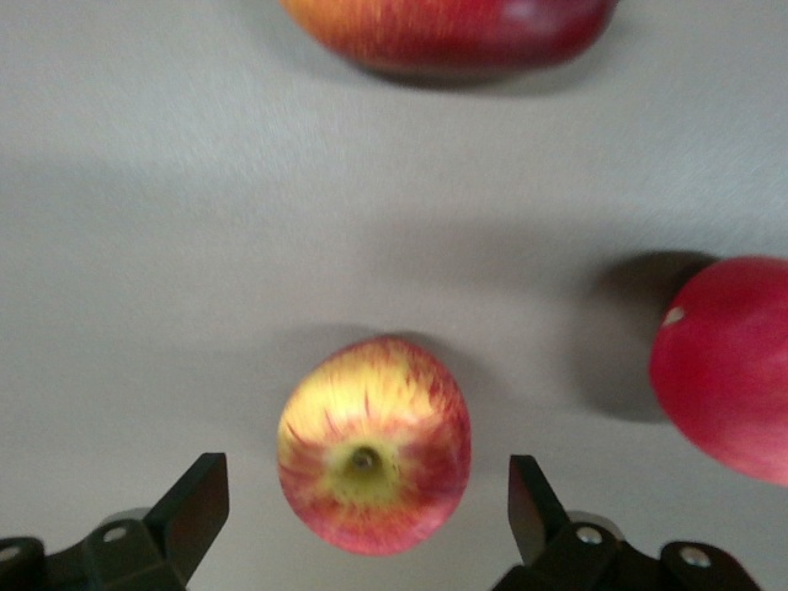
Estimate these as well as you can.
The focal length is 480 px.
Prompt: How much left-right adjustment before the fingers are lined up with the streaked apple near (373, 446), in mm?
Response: 2 mm right

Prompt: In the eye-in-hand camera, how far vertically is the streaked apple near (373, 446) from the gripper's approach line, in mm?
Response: 14 mm up

